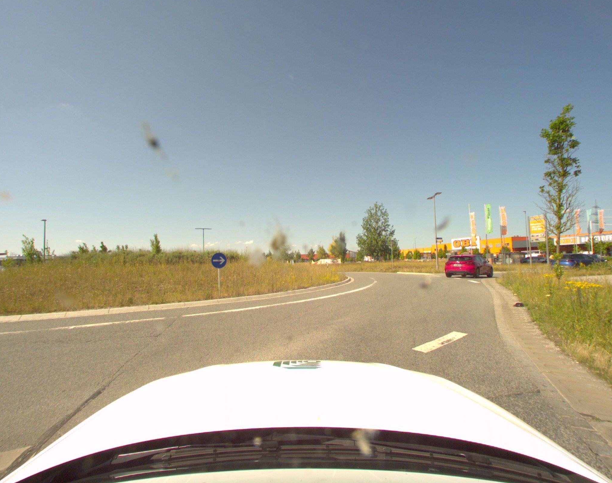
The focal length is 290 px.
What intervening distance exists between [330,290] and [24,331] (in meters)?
9.25

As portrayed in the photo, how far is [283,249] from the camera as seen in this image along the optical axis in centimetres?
7422

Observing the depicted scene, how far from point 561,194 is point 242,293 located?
11.8m

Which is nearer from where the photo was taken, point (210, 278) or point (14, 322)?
point (14, 322)

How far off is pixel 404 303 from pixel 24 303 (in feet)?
36.0

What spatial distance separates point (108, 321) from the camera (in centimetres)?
678

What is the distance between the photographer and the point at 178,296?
368 inches

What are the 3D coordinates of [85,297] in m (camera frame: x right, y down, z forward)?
(-7.31, 1.83, 9.25)

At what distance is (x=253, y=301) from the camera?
9462 mm

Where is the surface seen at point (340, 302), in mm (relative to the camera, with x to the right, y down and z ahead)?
(1032, 1837, 8851)

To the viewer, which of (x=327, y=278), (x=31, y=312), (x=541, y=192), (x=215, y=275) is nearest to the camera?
(x=31, y=312)

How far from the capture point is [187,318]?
275 inches

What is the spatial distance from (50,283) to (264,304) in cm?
905

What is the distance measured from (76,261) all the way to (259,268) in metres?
9.22

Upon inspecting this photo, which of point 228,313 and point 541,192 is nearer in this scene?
point 228,313

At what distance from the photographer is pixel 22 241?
4078 centimetres

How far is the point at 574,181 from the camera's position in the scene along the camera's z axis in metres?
10.5

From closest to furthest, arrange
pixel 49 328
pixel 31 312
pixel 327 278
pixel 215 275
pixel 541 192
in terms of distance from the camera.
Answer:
pixel 49 328 < pixel 31 312 < pixel 541 192 < pixel 215 275 < pixel 327 278

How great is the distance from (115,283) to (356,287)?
9876 mm

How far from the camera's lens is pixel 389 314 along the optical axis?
23.4 feet

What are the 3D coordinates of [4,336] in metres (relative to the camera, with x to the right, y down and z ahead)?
(-6.15, 1.91, 5.61)

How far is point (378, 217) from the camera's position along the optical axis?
5036cm

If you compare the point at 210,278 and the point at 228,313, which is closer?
the point at 228,313
